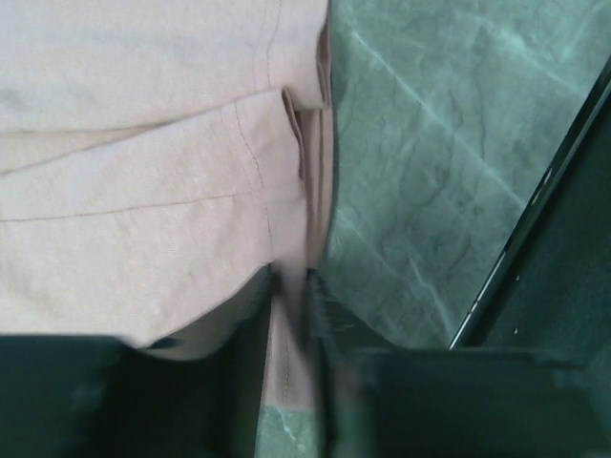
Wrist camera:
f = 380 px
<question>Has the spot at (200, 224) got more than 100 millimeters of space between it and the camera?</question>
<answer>Yes</answer>
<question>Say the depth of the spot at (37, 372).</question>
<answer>33 millimeters</answer>
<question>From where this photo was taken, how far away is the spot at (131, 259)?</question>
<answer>179 millimeters</answer>
